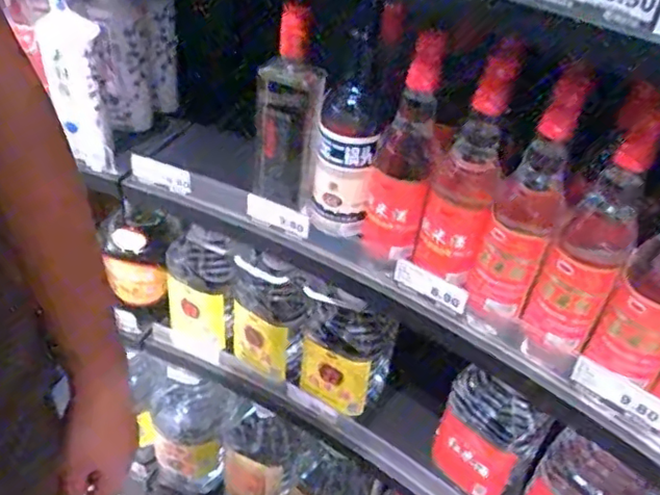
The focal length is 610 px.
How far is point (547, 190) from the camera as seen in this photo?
617 mm

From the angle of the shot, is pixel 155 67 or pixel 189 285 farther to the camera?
pixel 189 285

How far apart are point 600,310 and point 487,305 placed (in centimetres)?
11.6

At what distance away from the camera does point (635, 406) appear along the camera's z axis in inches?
22.57

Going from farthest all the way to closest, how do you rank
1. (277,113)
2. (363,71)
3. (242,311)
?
(242,311)
(277,113)
(363,71)

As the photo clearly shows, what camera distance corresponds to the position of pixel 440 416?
0.810m

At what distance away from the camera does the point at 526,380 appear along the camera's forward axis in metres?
0.664

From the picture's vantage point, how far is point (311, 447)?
97.5cm

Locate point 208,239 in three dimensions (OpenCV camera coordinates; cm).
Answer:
(-17.5, -1.1, 88.1)

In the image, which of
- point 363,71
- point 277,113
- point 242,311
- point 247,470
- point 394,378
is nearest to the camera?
point 363,71

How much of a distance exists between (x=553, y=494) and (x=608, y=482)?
0.093 m

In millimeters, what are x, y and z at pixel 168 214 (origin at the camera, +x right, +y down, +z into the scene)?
(-252, -51, 950)

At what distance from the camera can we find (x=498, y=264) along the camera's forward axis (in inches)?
24.70

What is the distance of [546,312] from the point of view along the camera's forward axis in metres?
0.616

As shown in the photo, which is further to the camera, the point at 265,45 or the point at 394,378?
the point at 394,378

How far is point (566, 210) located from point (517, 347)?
0.503 feet

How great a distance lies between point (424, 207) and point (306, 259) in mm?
194

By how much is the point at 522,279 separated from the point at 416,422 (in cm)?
31.5

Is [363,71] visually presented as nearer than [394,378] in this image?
Yes

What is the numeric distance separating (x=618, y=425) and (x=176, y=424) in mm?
753

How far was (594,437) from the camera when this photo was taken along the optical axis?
2.095 feet

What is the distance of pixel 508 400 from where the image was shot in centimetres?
70.7

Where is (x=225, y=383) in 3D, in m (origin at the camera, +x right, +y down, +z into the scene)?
(-0.172, 0.224, 1.005)
